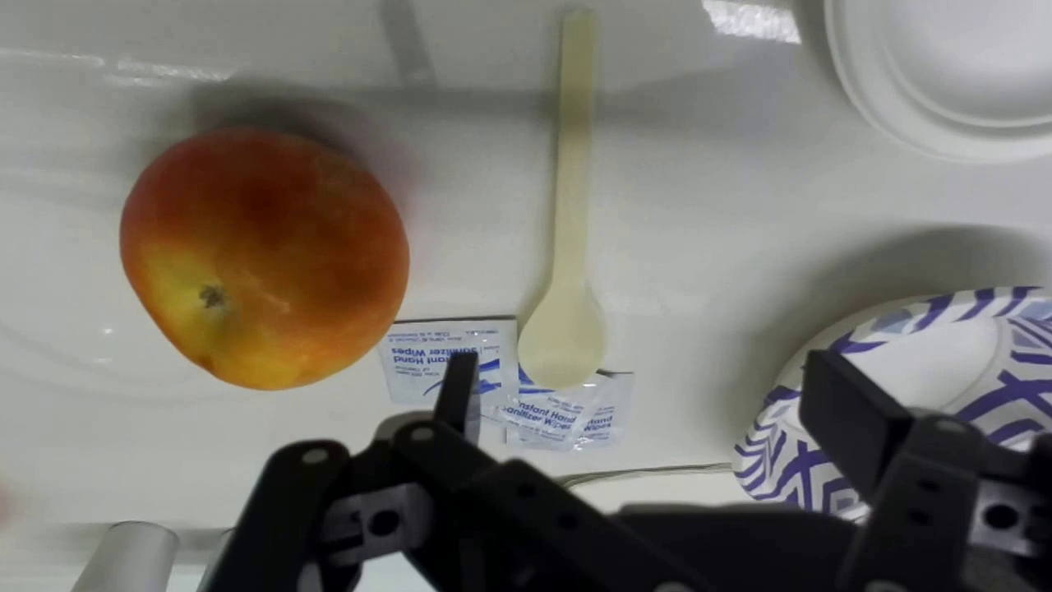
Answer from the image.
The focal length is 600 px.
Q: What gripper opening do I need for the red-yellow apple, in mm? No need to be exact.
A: 71 mm
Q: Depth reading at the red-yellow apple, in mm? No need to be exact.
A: 147 mm
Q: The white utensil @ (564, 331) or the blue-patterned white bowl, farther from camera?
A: The blue-patterned white bowl
